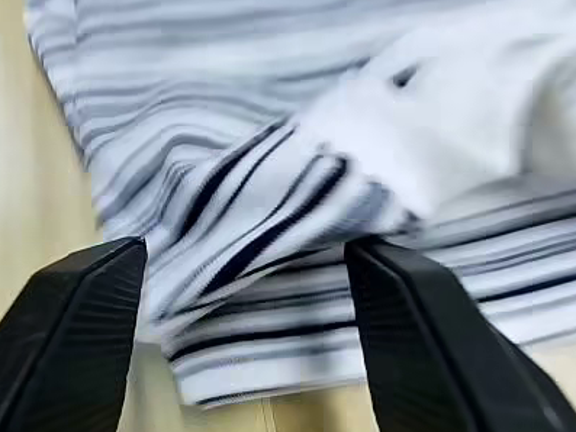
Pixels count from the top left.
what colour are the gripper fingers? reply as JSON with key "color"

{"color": "black"}

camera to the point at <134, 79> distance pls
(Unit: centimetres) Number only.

14.9

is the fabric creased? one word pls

Yes

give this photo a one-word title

Stripes

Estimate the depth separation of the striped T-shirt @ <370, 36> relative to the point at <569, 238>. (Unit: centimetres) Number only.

3.0

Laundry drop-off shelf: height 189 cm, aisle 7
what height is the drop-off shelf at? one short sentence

The drop-off shelf is at a height of 189 cm.

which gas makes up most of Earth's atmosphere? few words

Nitrogen, about 78%

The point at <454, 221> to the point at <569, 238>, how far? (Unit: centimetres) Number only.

2.8

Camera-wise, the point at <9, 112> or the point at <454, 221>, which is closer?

point at <454, 221>

